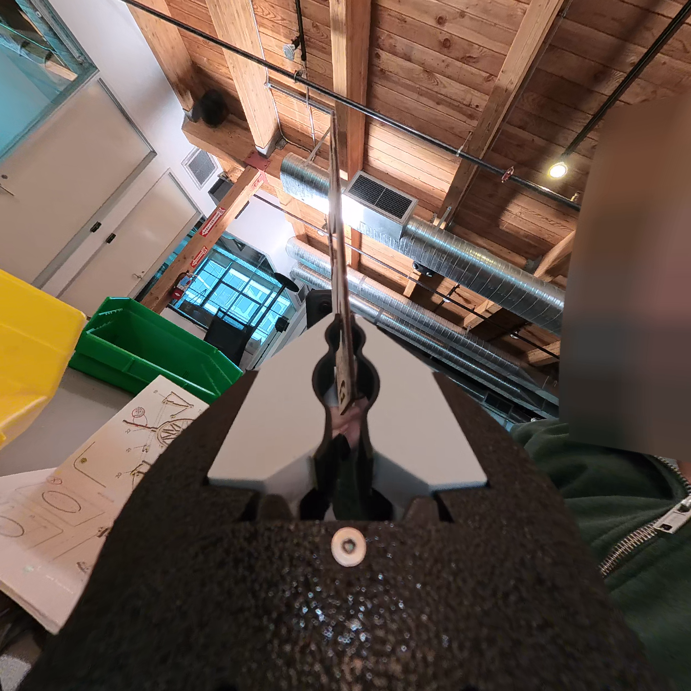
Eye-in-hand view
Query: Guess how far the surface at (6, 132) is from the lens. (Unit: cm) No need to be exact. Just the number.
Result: 271
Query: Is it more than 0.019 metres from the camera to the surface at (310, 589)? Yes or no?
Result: Yes.
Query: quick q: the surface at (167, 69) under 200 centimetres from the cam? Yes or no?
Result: No.
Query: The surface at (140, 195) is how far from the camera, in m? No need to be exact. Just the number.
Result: 3.95
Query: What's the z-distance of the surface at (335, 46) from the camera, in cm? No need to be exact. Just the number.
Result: 218
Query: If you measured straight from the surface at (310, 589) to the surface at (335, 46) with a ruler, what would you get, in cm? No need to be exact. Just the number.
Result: 313
